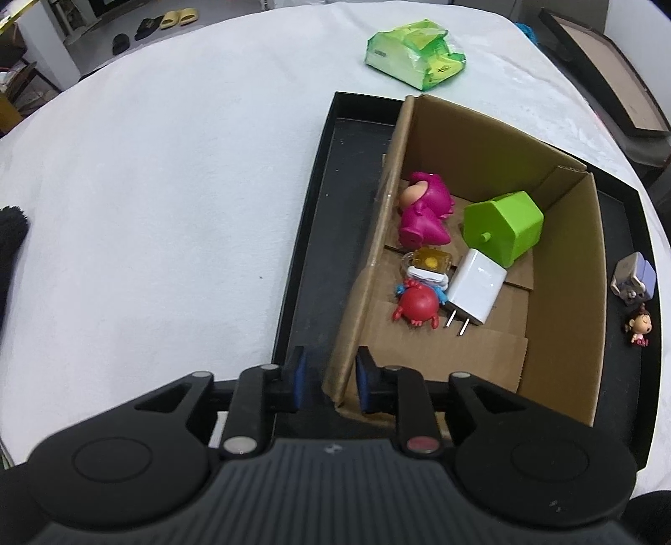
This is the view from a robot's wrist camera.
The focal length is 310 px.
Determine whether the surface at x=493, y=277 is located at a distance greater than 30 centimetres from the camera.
No
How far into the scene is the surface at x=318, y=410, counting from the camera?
Roughly 20.5 centimetres
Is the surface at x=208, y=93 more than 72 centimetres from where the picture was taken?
No
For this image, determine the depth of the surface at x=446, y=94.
Roughly 31.5 centimetres
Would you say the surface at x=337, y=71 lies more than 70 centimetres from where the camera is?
No
